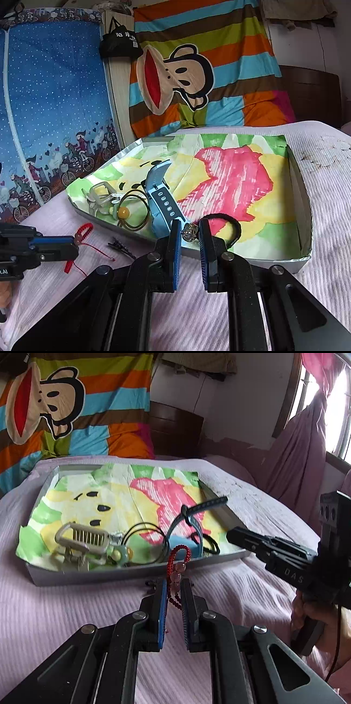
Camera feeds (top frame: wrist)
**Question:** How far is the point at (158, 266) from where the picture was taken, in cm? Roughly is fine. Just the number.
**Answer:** 7

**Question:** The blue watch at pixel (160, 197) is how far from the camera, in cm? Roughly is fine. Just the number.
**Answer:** 17

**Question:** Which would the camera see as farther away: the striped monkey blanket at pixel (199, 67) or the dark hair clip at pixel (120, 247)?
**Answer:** striped monkey blanket

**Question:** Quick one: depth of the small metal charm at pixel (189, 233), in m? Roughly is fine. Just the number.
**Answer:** 0.11

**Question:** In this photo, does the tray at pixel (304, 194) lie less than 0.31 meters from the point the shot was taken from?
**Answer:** Yes

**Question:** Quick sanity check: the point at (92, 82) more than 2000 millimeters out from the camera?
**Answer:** No

